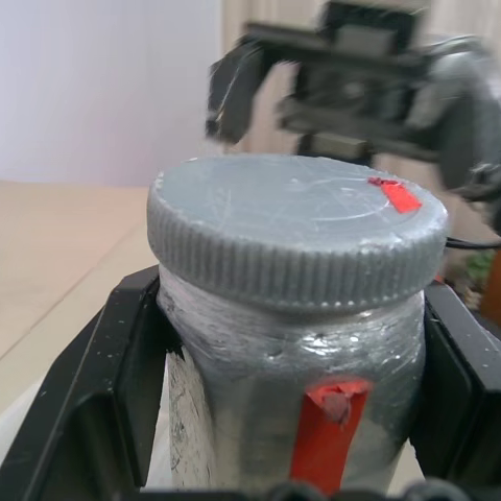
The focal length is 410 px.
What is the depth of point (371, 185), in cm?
7.6
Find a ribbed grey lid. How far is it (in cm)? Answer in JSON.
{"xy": [268, 230], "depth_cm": 5.8}
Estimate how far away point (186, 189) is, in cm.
7.0
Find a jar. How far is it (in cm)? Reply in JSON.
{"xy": [296, 268], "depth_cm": 5.5}
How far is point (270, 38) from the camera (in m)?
0.153
